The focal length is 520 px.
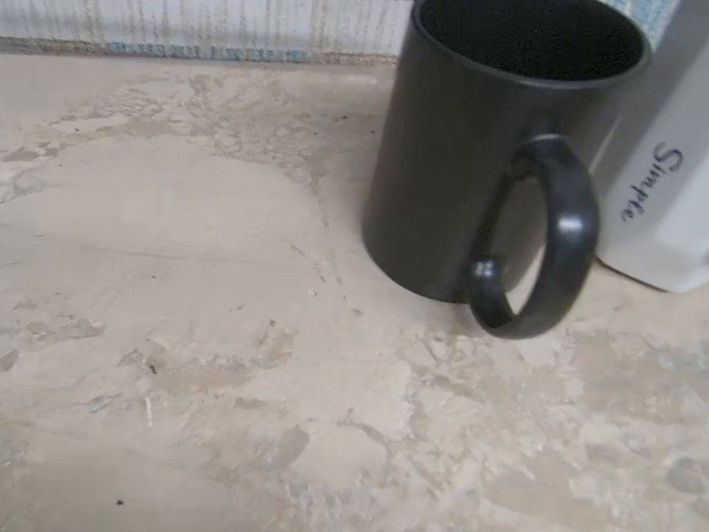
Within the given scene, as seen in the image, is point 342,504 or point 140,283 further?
point 140,283

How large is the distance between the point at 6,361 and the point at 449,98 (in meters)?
0.192

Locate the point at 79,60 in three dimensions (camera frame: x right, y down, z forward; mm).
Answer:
(-194, -136, 351)

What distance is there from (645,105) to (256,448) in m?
0.195

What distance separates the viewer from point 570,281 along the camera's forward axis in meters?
0.182

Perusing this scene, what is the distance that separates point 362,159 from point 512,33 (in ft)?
0.316

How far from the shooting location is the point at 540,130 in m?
0.192

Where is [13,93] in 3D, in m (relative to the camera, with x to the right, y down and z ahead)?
(-0.222, -0.106, 0.314)

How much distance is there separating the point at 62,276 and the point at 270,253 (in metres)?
0.098

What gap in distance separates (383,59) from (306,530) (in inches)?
12.67

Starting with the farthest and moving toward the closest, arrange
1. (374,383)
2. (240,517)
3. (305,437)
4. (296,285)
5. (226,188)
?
1. (226,188)
2. (296,285)
3. (374,383)
4. (305,437)
5. (240,517)

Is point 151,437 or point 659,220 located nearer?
point 151,437

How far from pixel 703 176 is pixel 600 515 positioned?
0.122m

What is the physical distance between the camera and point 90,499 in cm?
15.9

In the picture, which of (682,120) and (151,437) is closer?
(151,437)

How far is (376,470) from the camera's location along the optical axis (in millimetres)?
188

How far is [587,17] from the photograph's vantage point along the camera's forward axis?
0.766 feet

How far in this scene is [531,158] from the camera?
7.57 inches

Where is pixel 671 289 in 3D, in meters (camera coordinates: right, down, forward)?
(0.137, 0.012, 0.273)

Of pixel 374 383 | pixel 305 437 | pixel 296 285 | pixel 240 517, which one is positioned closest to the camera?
pixel 240 517

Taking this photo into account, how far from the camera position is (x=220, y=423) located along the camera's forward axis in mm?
188

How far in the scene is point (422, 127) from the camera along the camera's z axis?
208mm

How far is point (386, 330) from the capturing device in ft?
0.765
